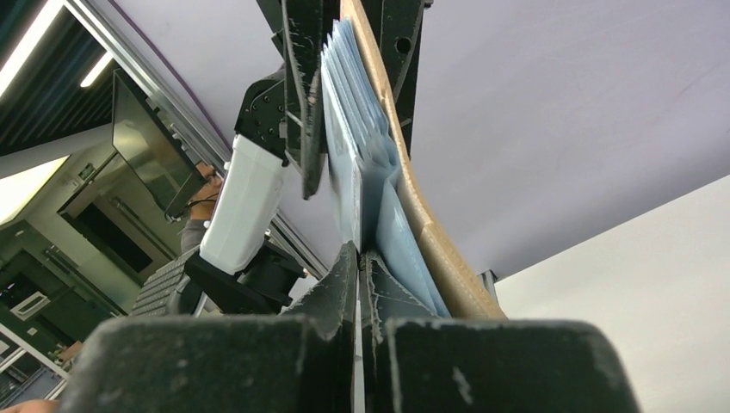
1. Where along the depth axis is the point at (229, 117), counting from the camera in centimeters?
In camera coordinates, the point at (229, 117) has a depth of 69.5cm.
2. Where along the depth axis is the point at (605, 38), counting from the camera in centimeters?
In camera coordinates, the point at (605, 38) has a depth of 54.6cm.
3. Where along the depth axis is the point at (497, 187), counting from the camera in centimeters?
In camera coordinates, the point at (497, 187) has a depth of 67.7cm.
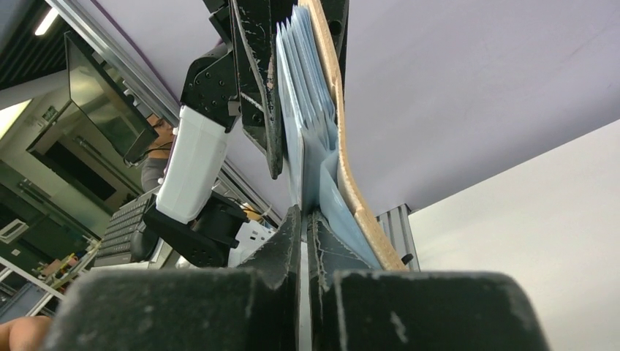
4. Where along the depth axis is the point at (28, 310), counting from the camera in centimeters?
In camera coordinates, the point at (28, 310) has a depth of 272.7cm.
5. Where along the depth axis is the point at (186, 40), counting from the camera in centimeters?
In camera coordinates, the point at (186, 40) has a depth of 61.3cm.
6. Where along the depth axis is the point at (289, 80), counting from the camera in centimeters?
In camera coordinates, the point at (289, 80) has a depth of 13.1cm.
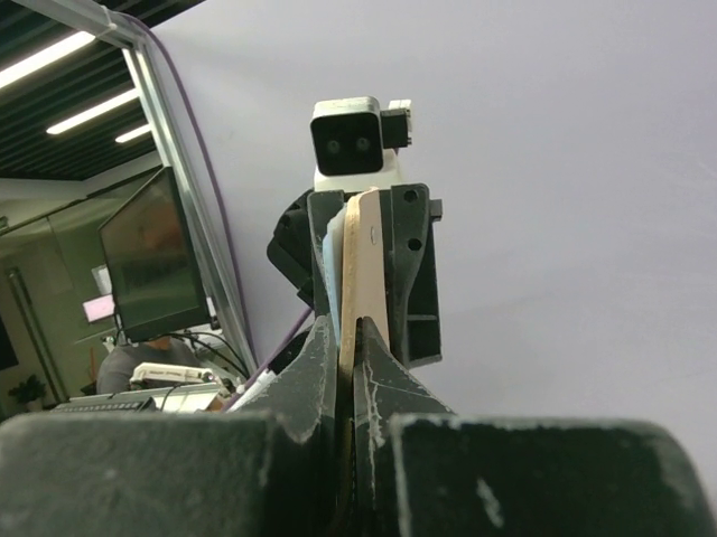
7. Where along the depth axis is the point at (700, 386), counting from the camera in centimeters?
In camera coordinates, the point at (700, 386) has a depth of 64.3cm.
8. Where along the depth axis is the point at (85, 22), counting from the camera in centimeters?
In camera coordinates, the point at (85, 22) has a depth of 62.6cm.
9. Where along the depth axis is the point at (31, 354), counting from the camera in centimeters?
In camera coordinates, the point at (31, 354) has a depth of 468.2cm.
